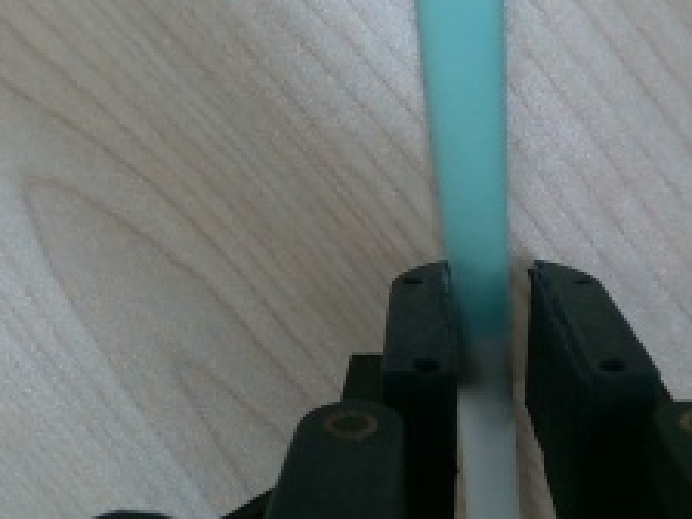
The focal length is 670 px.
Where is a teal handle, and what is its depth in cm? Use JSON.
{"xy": [464, 118], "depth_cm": 9.0}
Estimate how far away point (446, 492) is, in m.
0.075
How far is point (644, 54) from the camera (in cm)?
11.0
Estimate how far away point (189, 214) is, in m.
0.113
